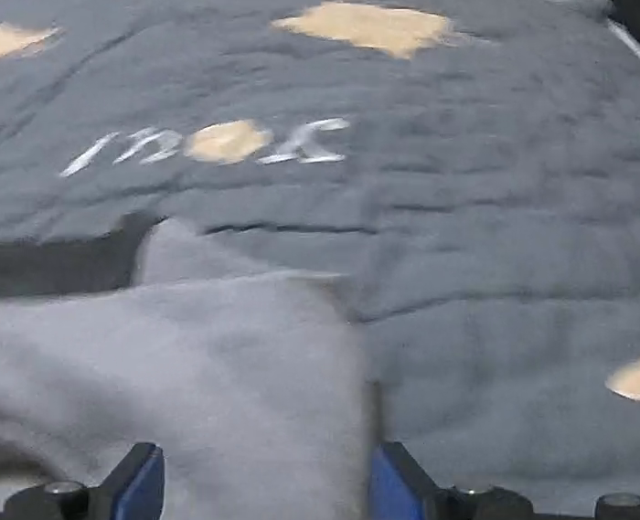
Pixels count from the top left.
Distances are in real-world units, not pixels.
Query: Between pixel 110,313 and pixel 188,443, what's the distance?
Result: 0.096 meters
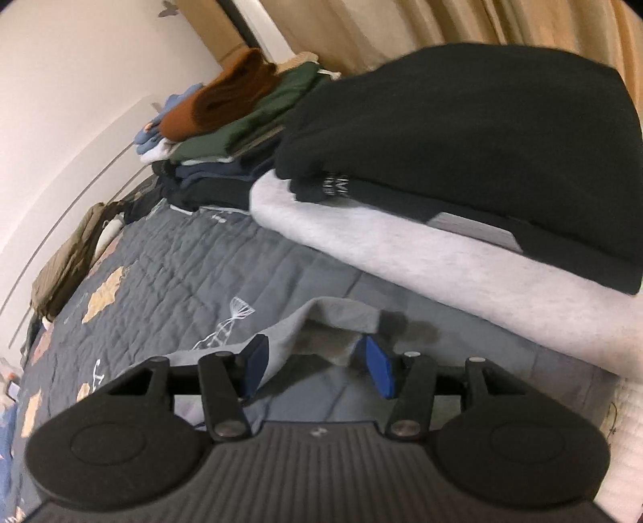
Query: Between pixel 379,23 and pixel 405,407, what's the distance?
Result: 1.308 meters
